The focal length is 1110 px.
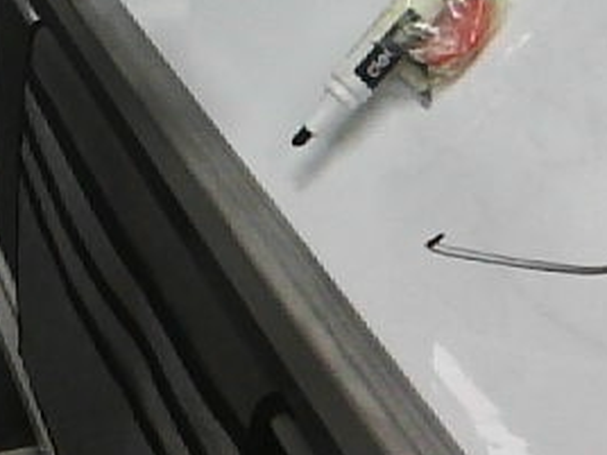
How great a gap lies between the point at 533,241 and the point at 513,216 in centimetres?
1.2

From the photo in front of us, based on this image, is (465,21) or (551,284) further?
(465,21)

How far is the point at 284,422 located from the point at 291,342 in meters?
0.04

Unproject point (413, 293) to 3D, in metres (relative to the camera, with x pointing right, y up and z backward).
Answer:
(0.034, -0.020, -0.339)

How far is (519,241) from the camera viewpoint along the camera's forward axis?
327 mm

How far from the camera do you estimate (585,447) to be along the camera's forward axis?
28.2cm

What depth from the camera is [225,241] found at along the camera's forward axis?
0.40 meters

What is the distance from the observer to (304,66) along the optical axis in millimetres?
426

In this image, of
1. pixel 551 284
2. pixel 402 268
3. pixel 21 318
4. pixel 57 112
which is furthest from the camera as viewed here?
pixel 21 318

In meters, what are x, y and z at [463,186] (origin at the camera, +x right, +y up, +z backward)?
(0.050, 0.013, -0.350)

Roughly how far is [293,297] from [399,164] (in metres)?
0.06

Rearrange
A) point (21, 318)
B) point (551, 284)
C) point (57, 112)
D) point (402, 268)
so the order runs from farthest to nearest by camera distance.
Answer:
point (21, 318) > point (57, 112) > point (402, 268) > point (551, 284)

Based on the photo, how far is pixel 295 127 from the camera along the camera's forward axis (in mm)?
410

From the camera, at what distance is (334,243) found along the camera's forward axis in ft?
1.21

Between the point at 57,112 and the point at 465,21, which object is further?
the point at 57,112

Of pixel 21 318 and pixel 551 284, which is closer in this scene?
pixel 551 284

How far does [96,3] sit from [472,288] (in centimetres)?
27.8

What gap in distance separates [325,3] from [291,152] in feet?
0.23

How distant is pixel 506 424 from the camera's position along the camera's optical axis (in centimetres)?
29.8

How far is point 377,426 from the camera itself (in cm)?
31.5

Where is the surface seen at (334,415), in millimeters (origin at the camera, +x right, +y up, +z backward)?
(9, -57, -335)

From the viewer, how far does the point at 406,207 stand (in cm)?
35.9

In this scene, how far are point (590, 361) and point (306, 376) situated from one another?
0.10 m
